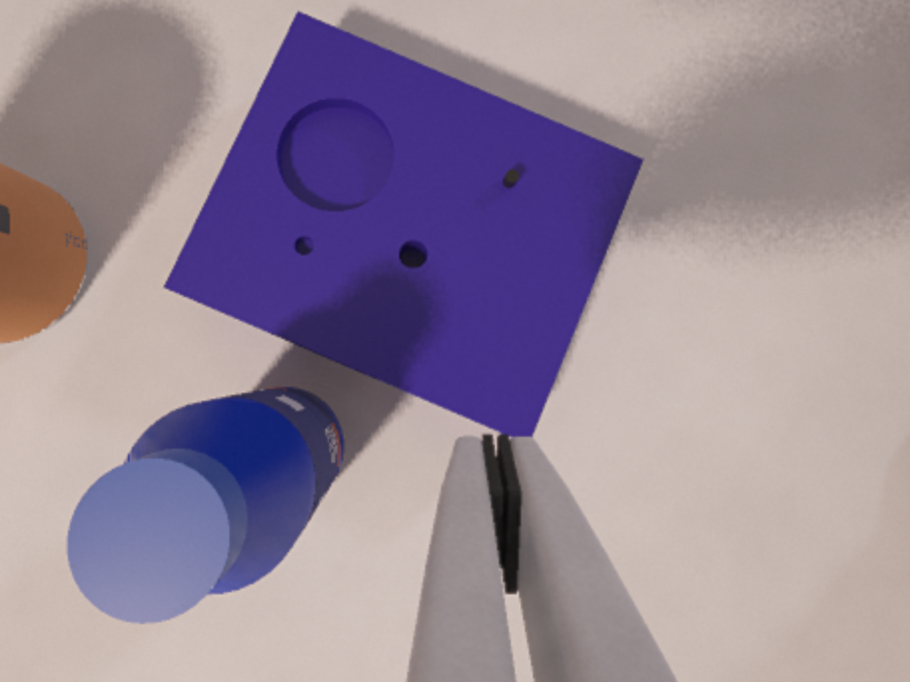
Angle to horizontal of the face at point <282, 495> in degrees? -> 67 degrees
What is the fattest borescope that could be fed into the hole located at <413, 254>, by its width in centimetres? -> 1cm
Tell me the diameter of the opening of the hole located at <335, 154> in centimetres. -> 4cm
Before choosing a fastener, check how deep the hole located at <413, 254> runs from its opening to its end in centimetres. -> 2cm
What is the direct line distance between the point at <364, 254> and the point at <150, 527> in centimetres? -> 12cm
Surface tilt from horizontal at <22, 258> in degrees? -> 90 degrees
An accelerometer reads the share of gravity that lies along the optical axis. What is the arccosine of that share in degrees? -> 5 degrees
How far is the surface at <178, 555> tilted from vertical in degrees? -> 90 degrees
